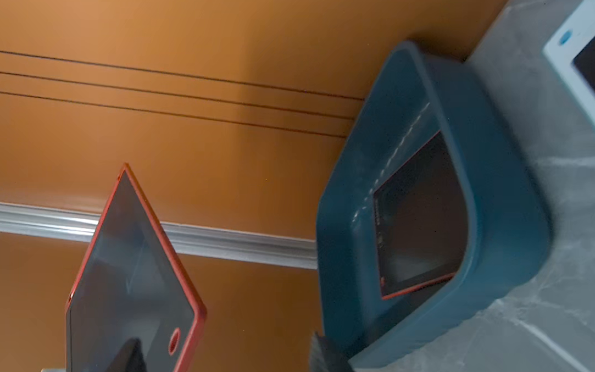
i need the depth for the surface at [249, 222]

Depth: 76.3 cm.

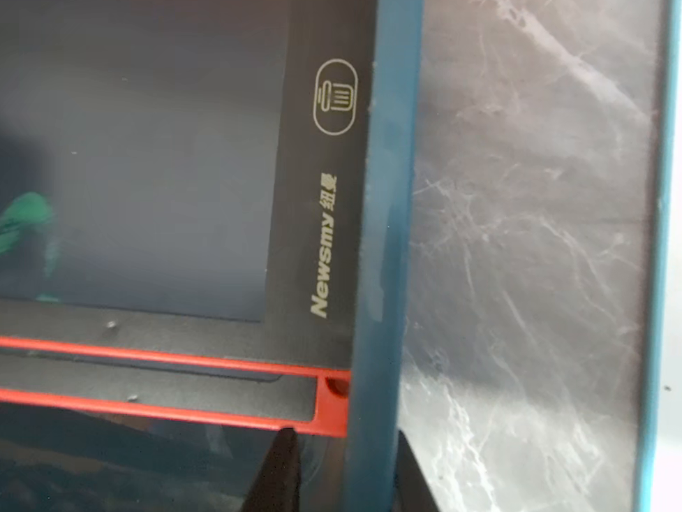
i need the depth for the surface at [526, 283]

Depth: 14.4 cm.

